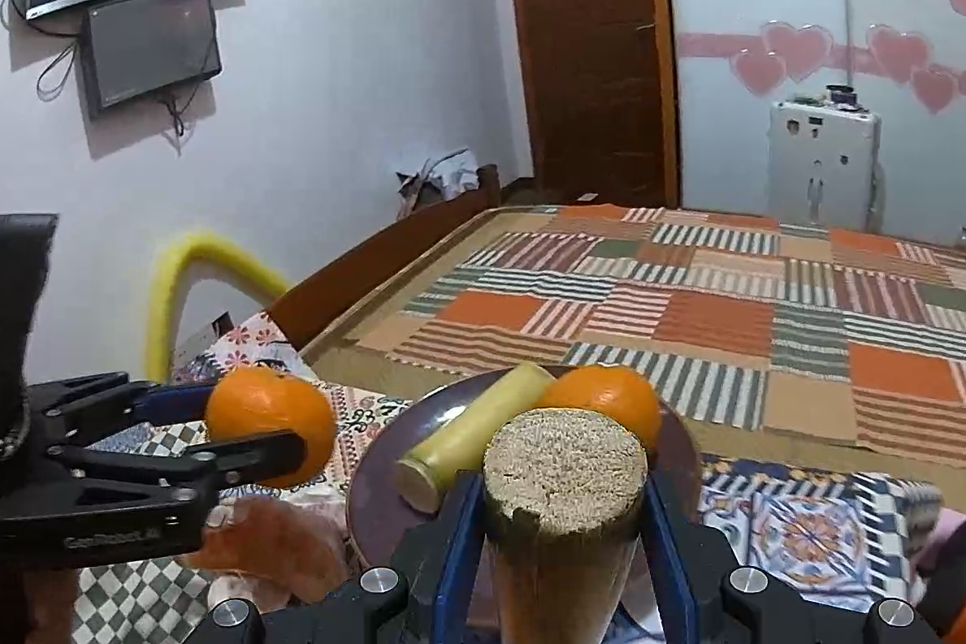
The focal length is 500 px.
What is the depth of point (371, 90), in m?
1.636
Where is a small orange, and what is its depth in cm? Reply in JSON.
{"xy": [614, 391], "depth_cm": 25.6}
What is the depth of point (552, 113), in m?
2.584
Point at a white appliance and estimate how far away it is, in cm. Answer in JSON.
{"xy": [822, 145], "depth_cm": 134.3}
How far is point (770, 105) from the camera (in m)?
1.649
